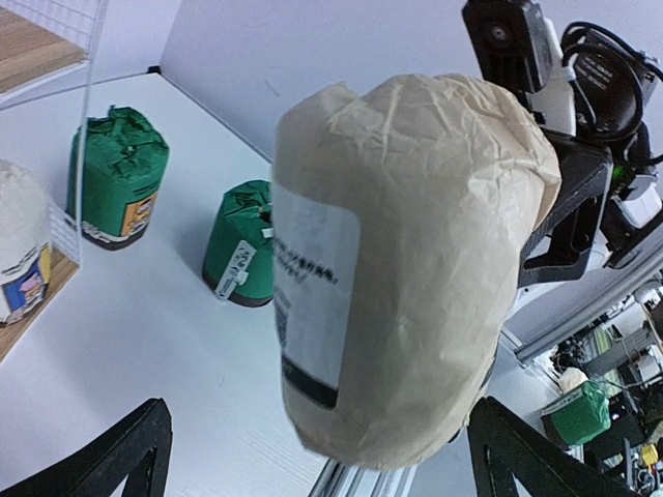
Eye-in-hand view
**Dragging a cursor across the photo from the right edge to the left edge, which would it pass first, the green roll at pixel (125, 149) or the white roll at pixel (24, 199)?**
The green roll.

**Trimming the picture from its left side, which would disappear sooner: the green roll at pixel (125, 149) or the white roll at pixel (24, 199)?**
The white roll.

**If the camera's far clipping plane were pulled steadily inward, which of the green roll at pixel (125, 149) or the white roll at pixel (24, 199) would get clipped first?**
The green roll.

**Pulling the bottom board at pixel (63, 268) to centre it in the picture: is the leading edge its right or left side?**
Right.

